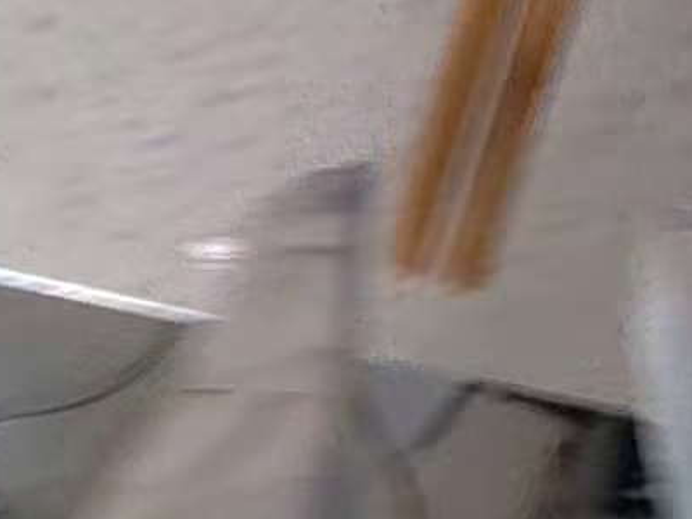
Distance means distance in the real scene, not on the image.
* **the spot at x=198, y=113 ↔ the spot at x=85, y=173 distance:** 26 millimetres
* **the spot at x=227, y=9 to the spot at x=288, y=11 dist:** 10 millimetres
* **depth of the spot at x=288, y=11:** 187 millimetres
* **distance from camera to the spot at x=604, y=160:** 198 millimetres
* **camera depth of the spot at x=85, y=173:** 211 millimetres
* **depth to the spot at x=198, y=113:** 201 millimetres
